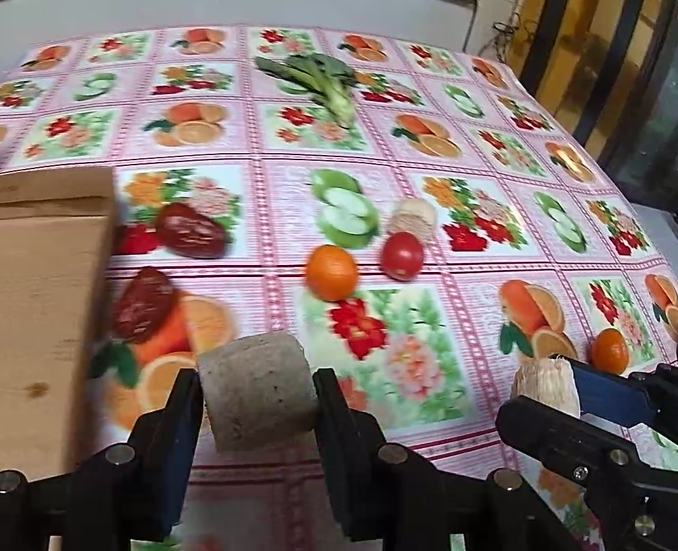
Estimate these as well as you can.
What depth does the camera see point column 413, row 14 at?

Along the camera's viewing axis, point column 413, row 14 is 46.5 inches out.

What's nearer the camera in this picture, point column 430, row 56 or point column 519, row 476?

Of point column 519, row 476 and point column 430, row 56, the one nearer the lens is point column 519, row 476.

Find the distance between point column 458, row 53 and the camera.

Point column 458, row 53 has a depth from the camera of 24.4 inches.

